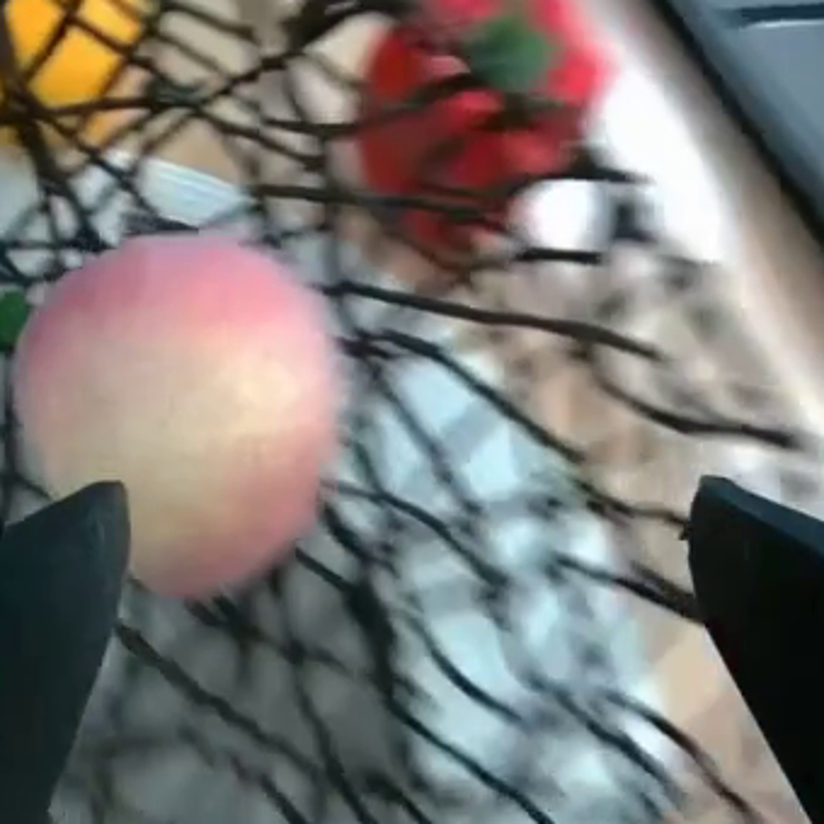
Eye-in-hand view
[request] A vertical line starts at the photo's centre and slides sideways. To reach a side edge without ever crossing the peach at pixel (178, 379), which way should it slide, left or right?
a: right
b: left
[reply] a: right
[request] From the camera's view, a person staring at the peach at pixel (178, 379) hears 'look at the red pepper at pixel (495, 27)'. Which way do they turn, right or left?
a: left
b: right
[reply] b: right
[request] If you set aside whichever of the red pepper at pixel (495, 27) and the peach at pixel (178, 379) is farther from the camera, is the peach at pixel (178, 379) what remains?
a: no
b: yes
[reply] b: yes
